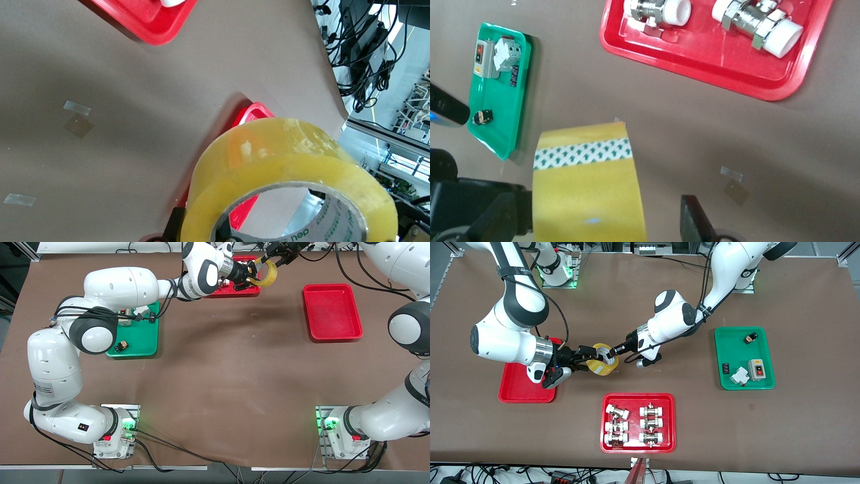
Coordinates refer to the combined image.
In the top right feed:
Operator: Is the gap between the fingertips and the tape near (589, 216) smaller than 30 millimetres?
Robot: yes
